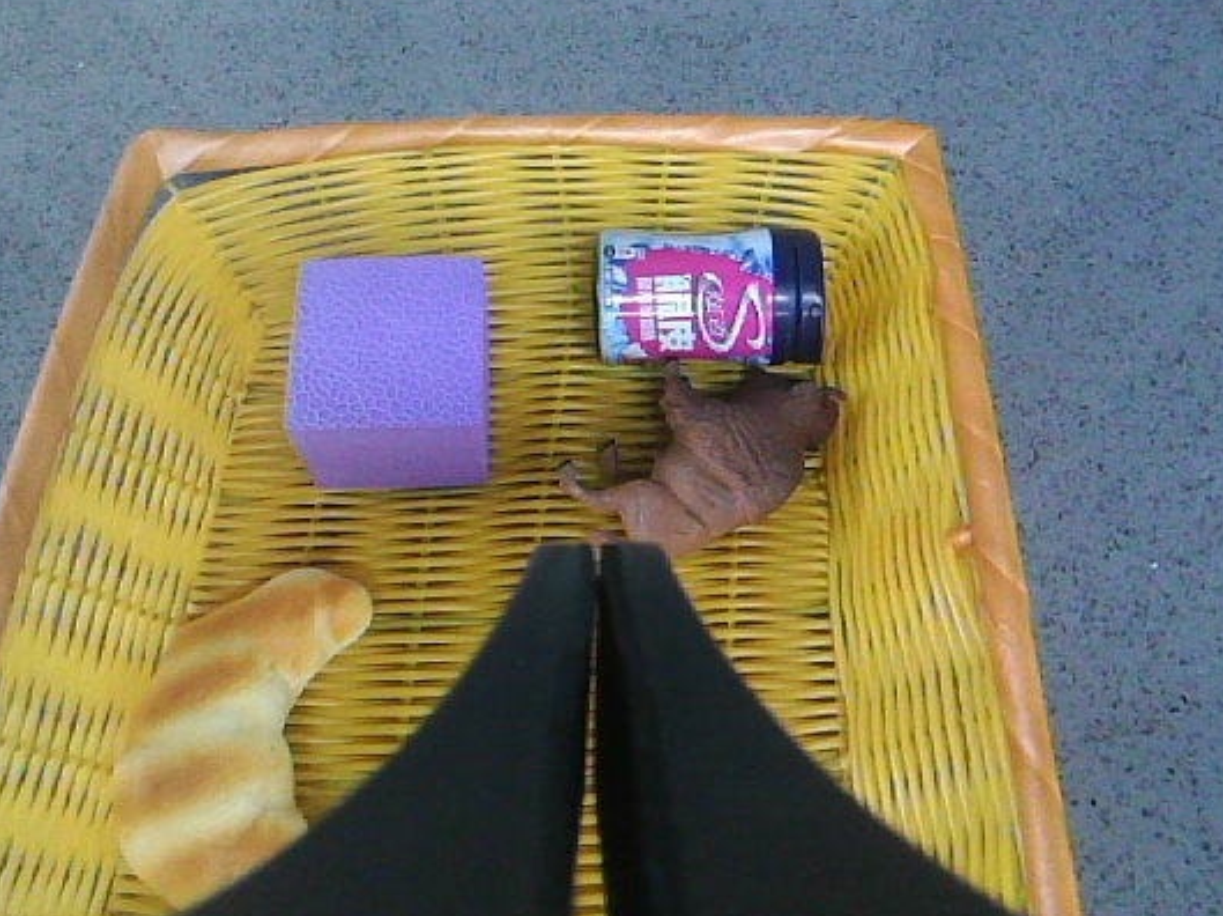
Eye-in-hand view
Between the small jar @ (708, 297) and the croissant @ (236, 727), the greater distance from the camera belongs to the small jar.
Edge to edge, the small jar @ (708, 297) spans 43 millimeters.
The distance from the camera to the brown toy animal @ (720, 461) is 371 millimeters.
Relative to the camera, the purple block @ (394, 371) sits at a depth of 356 millimeters.
